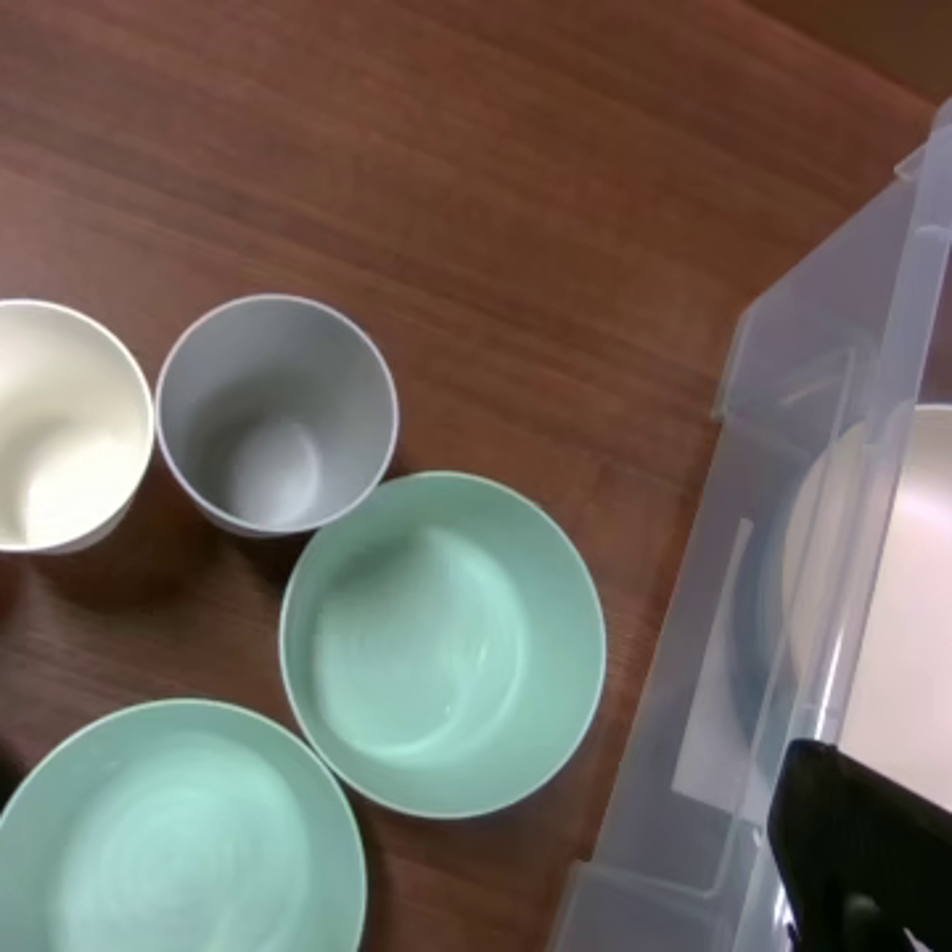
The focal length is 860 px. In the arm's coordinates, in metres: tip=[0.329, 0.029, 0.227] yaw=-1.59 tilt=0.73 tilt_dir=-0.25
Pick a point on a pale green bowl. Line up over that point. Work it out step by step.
Pale green bowl: at (173, 847)
Spot straight below the gripper: (243, 726)
Error right in the picture ≈ -0.021 m
Error up in the picture ≈ -0.043 m
Picture right, in the arm's axes = (cos(yaw), sin(yaw)) = (cos(-1.59), sin(-1.59)) = (-0.019, -1.000)
Picture up, in the arm's axes = (-sin(yaw), cos(yaw)) = (1.000, -0.019)
Move = error right × picture right + error up × picture up = -0.021 × (-0.019, -1.000) + (-0.043) × (1.000, -0.019) = (-0.043, 0.022) m
Target = tip + move = (0.329, 0.029) + (-0.043, 0.022) = (0.286, 0.051) m
Distance to move = √((-0.043)² + 0.022²) = 0.048 m
Already lined up (within 0.02 m)? 0.048 ≥ 0.02, so no
